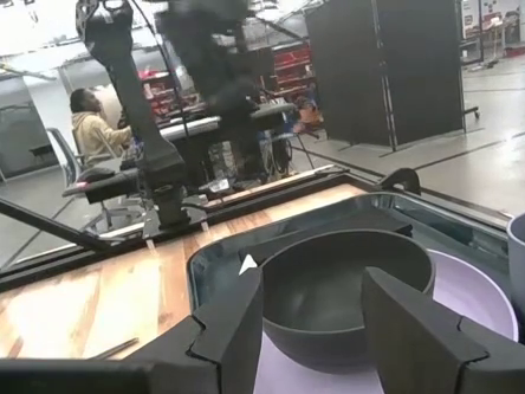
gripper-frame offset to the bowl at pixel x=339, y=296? right by 5 cm, down by 14 cm, forward by 22 cm
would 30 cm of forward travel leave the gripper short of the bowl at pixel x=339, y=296 no
